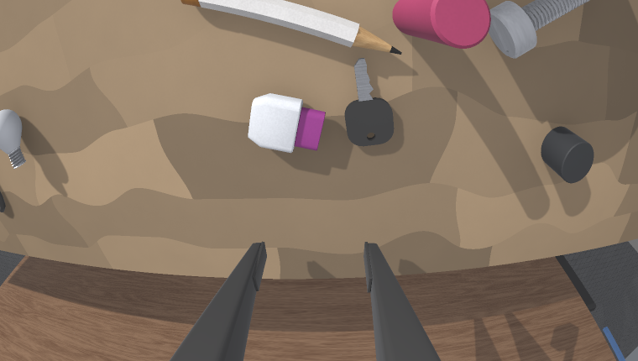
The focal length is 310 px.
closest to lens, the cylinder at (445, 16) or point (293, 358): cylinder at (445, 16)
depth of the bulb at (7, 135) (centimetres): 12
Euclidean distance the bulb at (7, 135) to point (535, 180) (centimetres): 32
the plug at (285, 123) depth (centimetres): 13
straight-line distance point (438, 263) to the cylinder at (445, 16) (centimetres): 15
